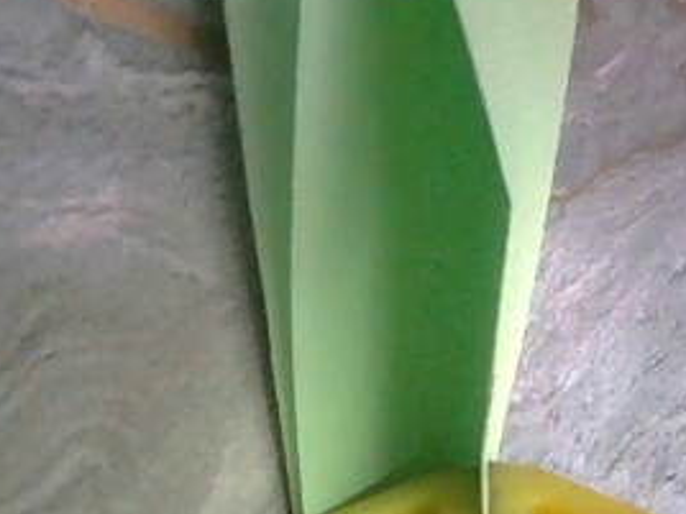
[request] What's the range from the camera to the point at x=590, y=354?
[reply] 11.6 centimeters
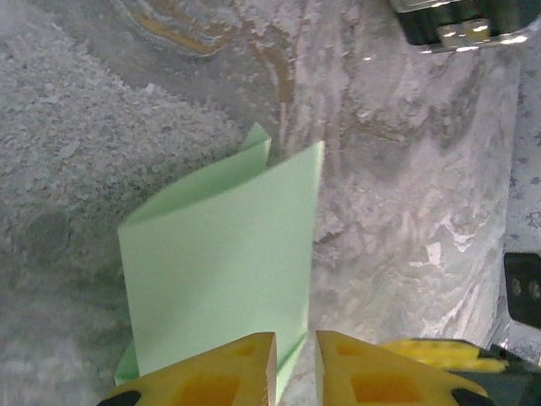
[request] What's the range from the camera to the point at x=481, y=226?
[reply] 39.7 centimeters
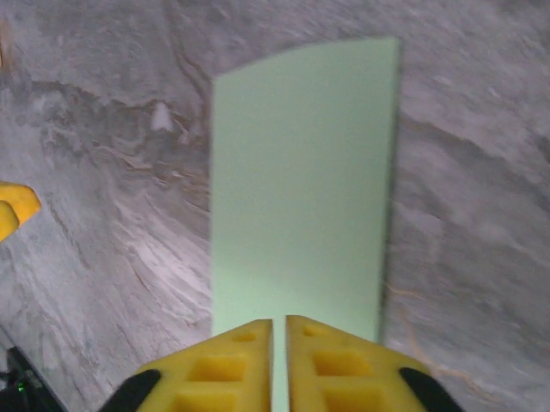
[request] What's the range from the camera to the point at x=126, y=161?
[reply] 23.8 centimeters
